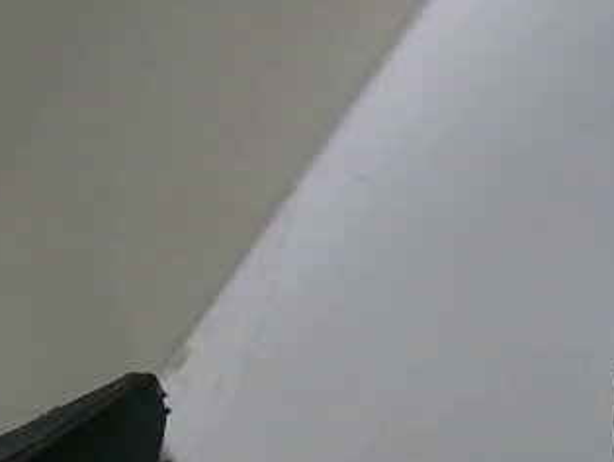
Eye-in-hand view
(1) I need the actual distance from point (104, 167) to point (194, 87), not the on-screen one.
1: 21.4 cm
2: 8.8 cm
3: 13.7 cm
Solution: 2
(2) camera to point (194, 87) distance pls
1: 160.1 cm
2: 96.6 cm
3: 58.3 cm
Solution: 3
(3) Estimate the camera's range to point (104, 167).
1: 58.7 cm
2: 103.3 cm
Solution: 1
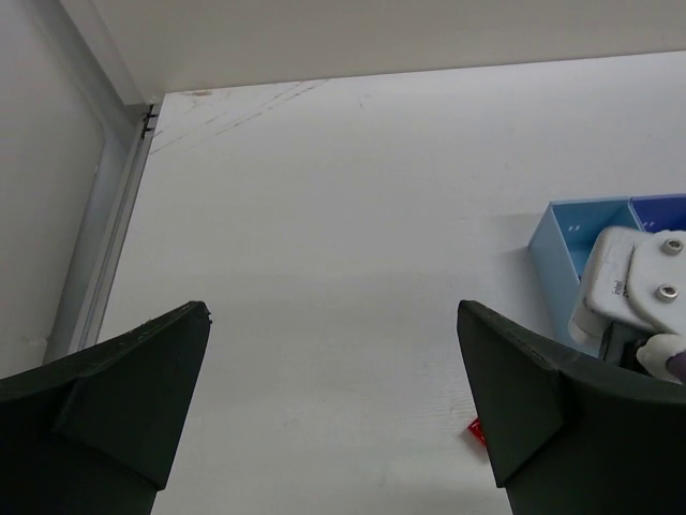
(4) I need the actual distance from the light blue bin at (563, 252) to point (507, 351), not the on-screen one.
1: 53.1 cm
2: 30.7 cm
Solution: 2
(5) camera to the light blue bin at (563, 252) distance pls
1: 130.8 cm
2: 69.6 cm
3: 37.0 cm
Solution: 3
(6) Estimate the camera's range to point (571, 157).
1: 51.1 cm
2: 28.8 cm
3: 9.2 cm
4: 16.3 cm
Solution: 1
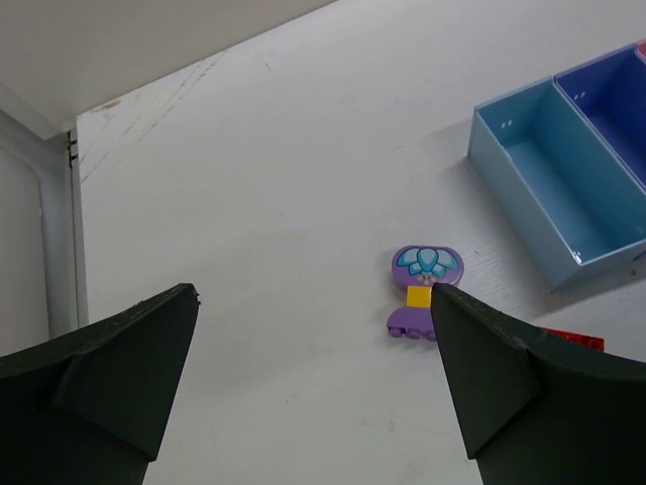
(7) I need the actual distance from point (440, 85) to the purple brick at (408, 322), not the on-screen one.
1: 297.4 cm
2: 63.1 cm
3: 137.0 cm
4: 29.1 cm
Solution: 4
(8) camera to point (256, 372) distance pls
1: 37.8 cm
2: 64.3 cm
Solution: 1
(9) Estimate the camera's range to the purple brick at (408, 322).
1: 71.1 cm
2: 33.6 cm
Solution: 2
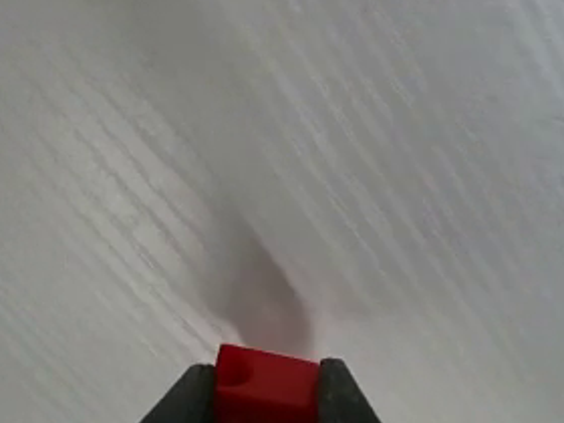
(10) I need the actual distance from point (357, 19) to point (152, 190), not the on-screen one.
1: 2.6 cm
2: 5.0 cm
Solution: 2
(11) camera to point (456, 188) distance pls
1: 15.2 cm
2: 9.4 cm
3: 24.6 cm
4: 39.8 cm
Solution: 1
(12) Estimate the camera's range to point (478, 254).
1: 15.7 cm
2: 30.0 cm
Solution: 1
